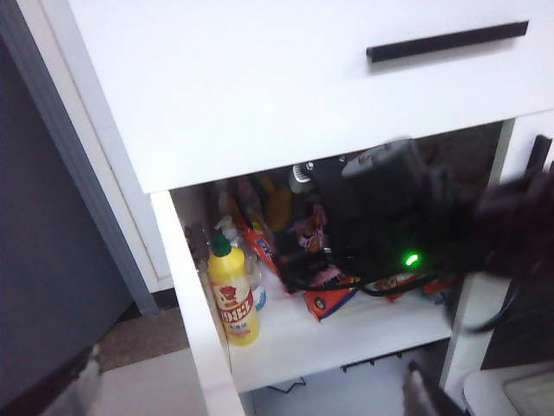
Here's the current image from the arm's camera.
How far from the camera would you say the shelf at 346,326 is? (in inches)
27.8in
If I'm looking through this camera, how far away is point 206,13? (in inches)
12.0in
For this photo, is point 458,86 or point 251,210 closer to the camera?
point 458,86
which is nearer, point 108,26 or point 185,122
point 108,26
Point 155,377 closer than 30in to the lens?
nope
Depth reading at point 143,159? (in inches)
14.4in
